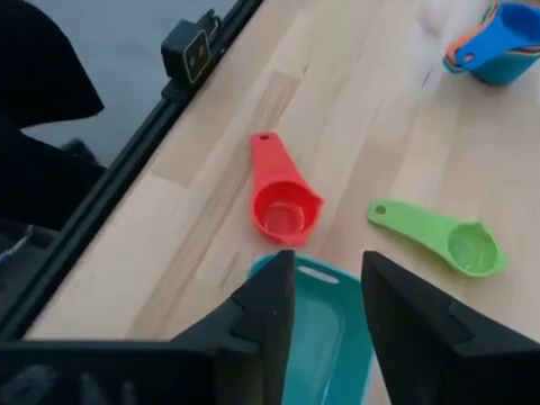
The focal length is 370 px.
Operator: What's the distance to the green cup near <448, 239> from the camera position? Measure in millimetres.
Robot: 344
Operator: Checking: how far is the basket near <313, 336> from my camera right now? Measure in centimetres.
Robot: 31.0
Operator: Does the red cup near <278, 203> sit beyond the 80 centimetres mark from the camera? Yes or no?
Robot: No
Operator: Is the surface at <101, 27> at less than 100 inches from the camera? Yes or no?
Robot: Yes
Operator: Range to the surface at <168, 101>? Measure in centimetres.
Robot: 40.8
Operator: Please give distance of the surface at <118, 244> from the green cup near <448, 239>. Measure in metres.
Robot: 0.311
